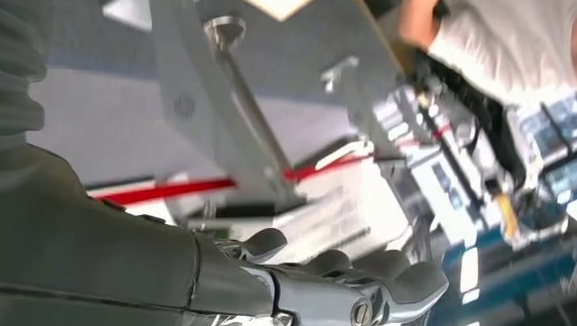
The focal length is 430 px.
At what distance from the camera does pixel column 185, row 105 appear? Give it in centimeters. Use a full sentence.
Pixel column 185, row 105 has a depth from the camera of 162.4 centimeters.
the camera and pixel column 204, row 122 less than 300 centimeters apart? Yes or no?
Yes.
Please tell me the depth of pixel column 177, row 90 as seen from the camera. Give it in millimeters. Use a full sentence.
Pixel column 177, row 90 is at a depth of 1620 millimeters.
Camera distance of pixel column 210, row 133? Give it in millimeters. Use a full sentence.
The z-distance from the camera to pixel column 210, row 133 is 1606 millimeters.
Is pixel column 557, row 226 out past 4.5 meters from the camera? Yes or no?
No.
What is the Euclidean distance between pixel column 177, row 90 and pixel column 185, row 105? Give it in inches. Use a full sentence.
The direct distance between pixel column 177, row 90 and pixel column 185, row 105 works out to 2.4 inches.
